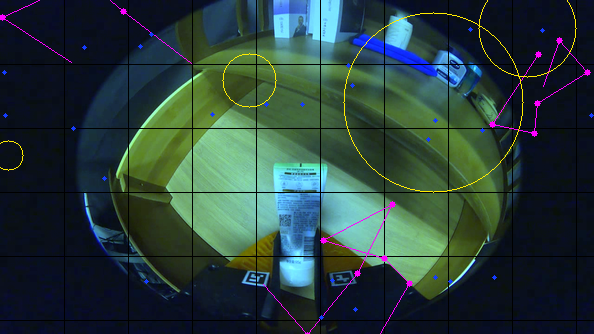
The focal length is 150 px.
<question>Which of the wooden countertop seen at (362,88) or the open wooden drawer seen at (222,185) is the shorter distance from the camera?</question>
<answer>wooden countertop</answer>
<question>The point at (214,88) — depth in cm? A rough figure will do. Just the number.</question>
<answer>16</answer>
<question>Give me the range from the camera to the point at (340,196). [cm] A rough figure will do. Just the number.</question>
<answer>18</answer>
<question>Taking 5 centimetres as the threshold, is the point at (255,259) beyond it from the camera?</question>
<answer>yes</answer>
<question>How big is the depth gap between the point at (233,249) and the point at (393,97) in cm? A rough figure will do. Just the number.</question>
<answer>7</answer>
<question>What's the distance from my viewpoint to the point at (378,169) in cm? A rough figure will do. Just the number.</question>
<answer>19</answer>
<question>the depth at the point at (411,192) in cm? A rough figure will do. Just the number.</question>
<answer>18</answer>
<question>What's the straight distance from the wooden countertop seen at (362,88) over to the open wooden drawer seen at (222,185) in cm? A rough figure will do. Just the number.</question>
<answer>19</answer>
